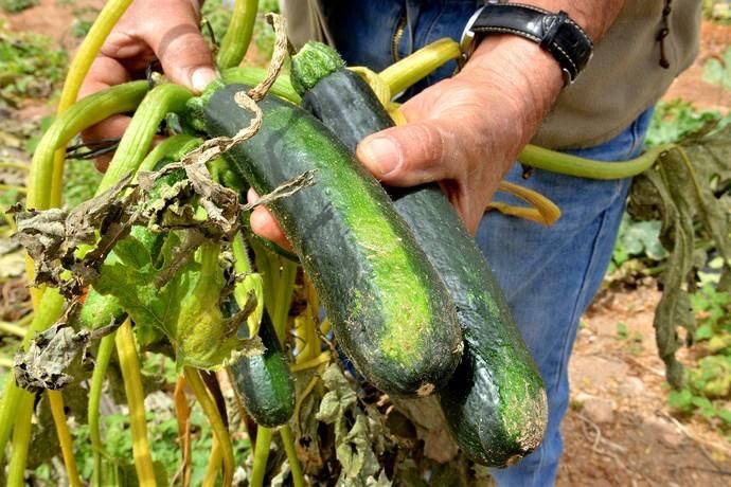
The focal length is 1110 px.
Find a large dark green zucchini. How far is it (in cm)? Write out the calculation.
Pixel: (483, 311)
Edge pixels: (321, 44), (528, 451)
Span in pixels = √((528 - 321)² + (451 - 44)²) = 457 px
Actual span ≈ 23.5 cm
Depth = focal length × actual span / span in pixels = 1110 × 23.5 / 457 = 57.1 cm
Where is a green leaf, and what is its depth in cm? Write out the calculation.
Pixel: (175, 303)
Edge pixels: (109, 258), (260, 352)
Span in pixels = √((260 - 109)² + (352 - 258)²) = 178 px
Actual span ≈ 9.0 cm
Depth = focal length × actual span / span in pixels = 1110 × 9.0 / 178 = 56.1 cm
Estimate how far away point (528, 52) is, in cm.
69.5
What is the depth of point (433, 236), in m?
0.59
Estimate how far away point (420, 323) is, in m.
0.53
